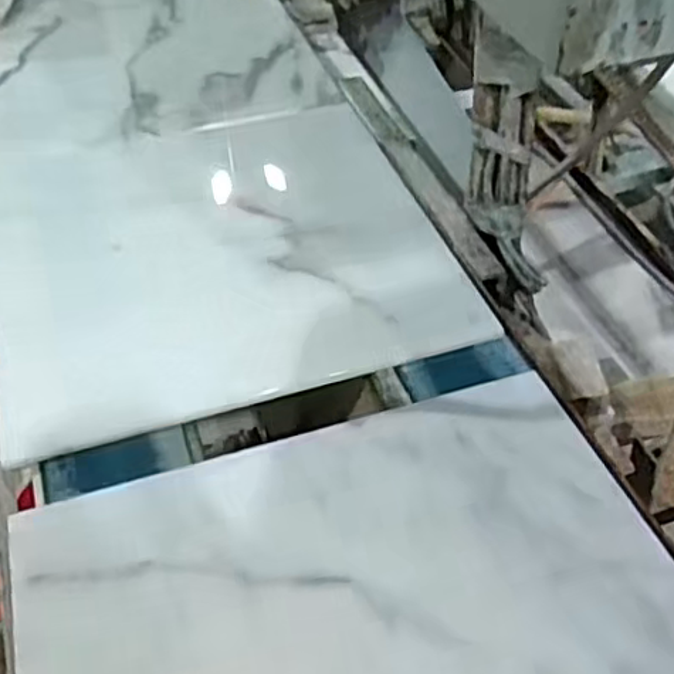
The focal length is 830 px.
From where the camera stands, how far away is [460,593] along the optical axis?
0.580 metres

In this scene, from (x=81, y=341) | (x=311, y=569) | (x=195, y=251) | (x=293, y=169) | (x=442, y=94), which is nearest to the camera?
(x=311, y=569)

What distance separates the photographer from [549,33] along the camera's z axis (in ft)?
1.256

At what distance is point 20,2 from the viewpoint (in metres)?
1.293

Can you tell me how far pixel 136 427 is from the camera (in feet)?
2.392

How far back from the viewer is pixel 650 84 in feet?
5.482

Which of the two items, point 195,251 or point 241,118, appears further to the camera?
point 241,118

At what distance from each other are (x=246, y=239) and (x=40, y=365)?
24.8 centimetres

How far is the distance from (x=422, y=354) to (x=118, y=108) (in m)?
0.563

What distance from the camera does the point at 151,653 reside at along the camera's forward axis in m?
0.549

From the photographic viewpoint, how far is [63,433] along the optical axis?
28.19 inches

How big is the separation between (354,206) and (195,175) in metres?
0.192

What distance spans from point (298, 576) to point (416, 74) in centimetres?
99.8

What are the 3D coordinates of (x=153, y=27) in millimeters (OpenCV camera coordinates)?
(-265, -449, 1251)

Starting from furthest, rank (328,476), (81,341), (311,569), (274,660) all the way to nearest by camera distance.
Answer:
(81,341) → (328,476) → (311,569) → (274,660)

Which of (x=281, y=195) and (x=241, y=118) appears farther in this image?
(x=241, y=118)

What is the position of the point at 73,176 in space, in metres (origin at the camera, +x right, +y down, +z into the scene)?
(-0.297, -0.180, 0.969)

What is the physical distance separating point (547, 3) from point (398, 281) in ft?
1.507

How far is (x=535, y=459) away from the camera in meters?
0.658

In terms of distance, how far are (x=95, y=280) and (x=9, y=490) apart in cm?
24.3

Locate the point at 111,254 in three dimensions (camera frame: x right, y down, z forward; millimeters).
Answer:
(-231, -84, 873)

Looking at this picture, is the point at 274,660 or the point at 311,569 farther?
the point at 311,569

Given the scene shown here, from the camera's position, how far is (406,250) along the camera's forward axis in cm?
85.9
